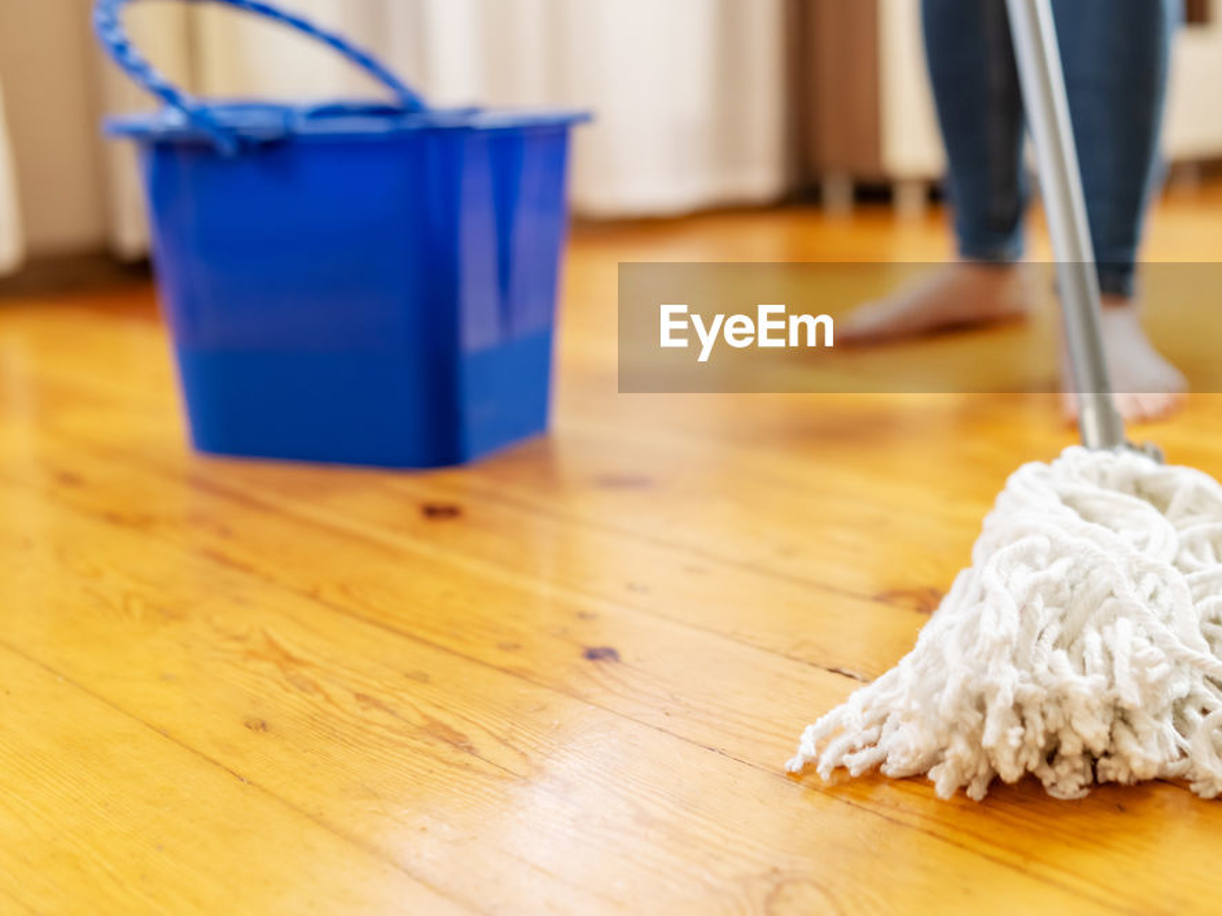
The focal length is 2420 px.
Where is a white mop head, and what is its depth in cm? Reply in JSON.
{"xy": [1208, 651], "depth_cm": 115.0}
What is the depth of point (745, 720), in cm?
119.1
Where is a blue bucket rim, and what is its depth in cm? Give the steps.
Position in the image: (331, 122)
Opposite edges: (105, 126), (592, 117)
Apparent size = √((592 - 105)² + (126 - 117)²) = 487 px
Physical size ≈ 32.5 cm
Depth = focal length · physical size / apparent size = 2420 · 32.5 / 487 = 161.5 cm
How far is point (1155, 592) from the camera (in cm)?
117.0
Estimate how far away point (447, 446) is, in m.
1.603
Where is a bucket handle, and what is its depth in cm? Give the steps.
Position in the image: (233, 0)
Opposite edges: (93, 17), (428, 105)
Apparent size = √((428 - 93)² + (105 - 17)²) = 346 px
Physical size ≈ 22.7 cm
Depth = focal length · physical size / apparent size = 2420 · 22.7 / 346 = 158.8 cm
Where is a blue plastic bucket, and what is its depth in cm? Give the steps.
Position in the image: (348, 258)
Opposite edges: (94, 25), (546, 420)
Apparent size = √((546 - 94)² + (420 - 25)²) = 600 px
Physical size ≈ 39.6 cm
Depth = focal length · physical size / apparent size = 2420 · 39.6 / 600 = 159.7 cm
